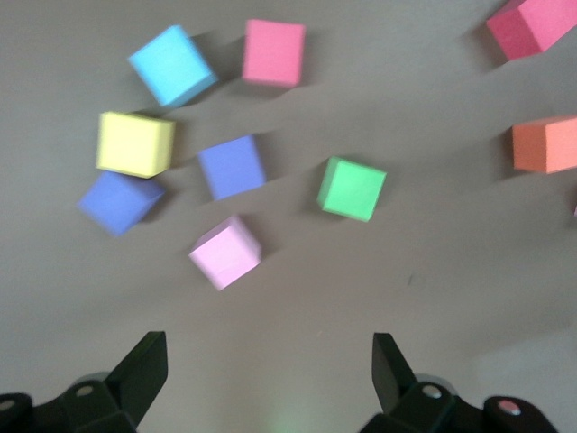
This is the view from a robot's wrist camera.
Where would you grab the yellow block near <135, 146>, its right or left side, to pull it out toward the nearest side edge of the image?
1: right 2: left
=> 2
A person stands in front of the camera, facing it. Which of their hands, right or left, is farther from the yellow block near <135, 146>?
1: left 2: right
=> 1
A graduated filter darkens the photo progressively toward its bottom edge. Which of the yellow block near <135, 146> or the purple block near <227, 252> gets darkened more?
1: the yellow block 2: the purple block
=> 2
Does a tool sliding straight from the light blue block near <169, 63> to the green block near <352, 187> move toward the image's right edge?
1: no 2: yes
=> 2
Sweeping the red-pink block near <273, 44> closer to the light blue block near <169, 63>: fingers go on which side of the red-pink block near <273, 44>, right or left, in the camera view?
1: left 2: right
=> 2
Suppose I flip the picture like a mirror. Where does the green block near <352, 187> land relative to the purple block near <227, 252>: right or left?
1: right 2: left
=> 2
